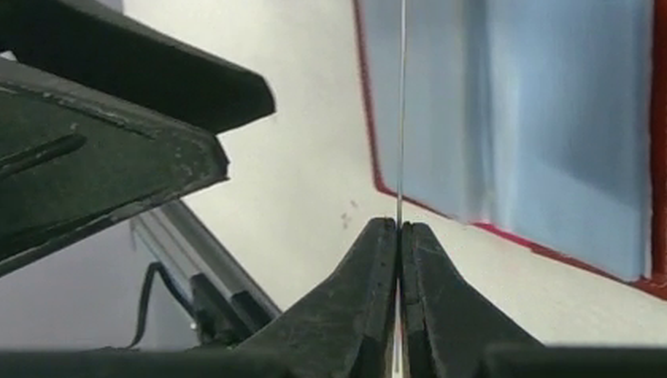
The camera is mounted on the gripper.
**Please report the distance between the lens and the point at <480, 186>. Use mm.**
About 250 mm.

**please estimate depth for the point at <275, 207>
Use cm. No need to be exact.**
About 44 cm.

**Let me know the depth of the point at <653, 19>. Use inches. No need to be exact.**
About 7 in.

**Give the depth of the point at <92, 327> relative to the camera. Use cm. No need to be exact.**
About 80 cm.

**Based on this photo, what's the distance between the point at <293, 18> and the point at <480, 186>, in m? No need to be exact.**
About 0.16 m.

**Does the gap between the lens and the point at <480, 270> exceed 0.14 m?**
Yes.

